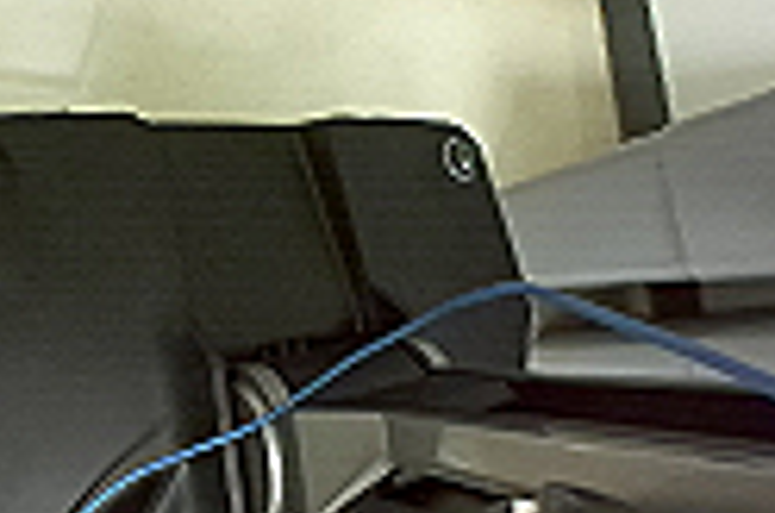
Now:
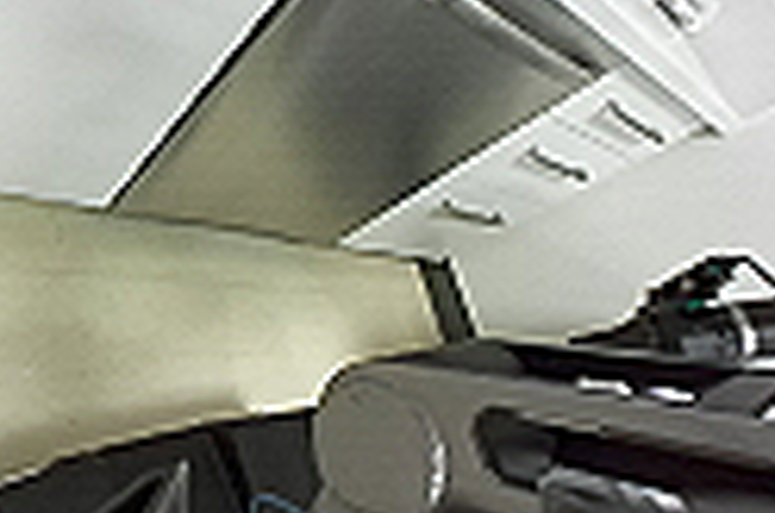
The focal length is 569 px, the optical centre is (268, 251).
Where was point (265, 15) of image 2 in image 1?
out of view
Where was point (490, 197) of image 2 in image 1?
out of view
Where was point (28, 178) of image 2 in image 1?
out of view
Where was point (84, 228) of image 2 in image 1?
out of view
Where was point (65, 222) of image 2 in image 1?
out of view
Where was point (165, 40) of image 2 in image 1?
out of view
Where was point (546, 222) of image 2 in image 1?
out of view
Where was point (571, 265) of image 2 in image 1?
out of view
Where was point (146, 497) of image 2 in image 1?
on the gripper
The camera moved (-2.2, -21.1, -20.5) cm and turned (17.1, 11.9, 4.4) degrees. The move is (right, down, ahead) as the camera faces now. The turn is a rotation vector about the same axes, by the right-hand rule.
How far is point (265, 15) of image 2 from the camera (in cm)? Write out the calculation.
Match in image 1: out of view, so can't triangulate
Depth ≈ 72.0 cm
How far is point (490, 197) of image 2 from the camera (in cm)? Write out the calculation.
Match in image 1: out of view, so can't triangulate
Depth ≈ 137.5 cm
